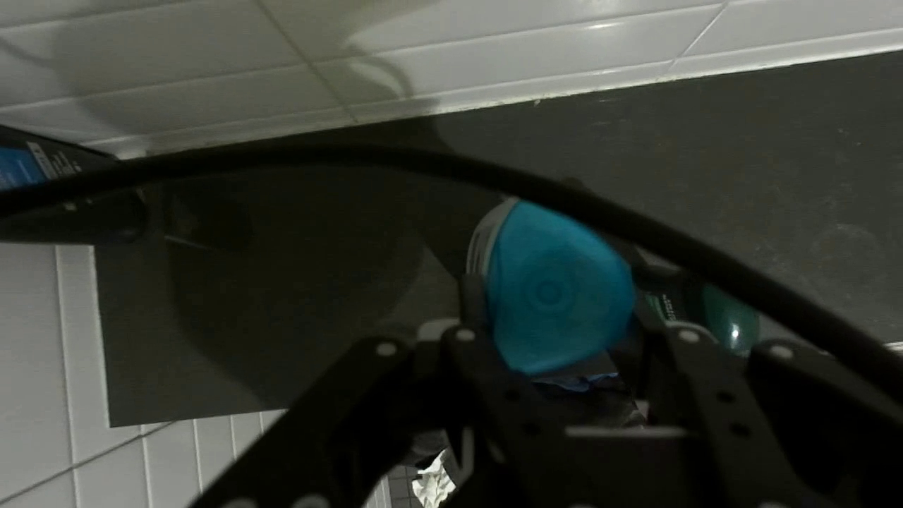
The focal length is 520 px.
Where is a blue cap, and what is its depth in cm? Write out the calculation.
Position in the image: (559, 284)
Edges: (486, 277), (631, 313)
Apparent size = sqrt((631 - 486)**2 + (313 - 277)**2) = 149 px
Real size ~ 4.2 cm
Depth = focal length * real size / apparent size = 520 * 4.2 / 149 = 14.7 cm
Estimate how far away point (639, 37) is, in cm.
30.5
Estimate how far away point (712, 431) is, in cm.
8.7
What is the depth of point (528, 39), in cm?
29.0
